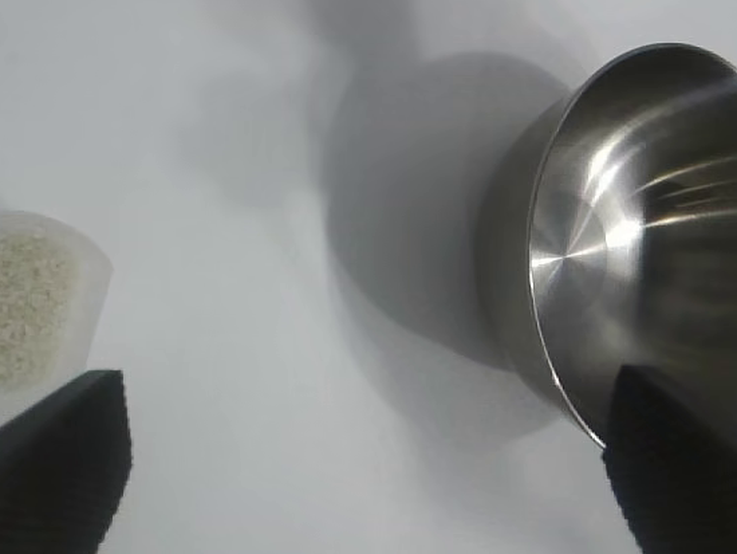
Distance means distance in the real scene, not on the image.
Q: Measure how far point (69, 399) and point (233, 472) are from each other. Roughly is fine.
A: I'd say 243 mm.
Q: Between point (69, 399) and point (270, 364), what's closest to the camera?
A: Looks like point (69, 399).
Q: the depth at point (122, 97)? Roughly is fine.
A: The camera is 311 mm from point (122, 97).
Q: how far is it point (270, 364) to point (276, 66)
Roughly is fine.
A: Roughly 148 mm in a straight line.
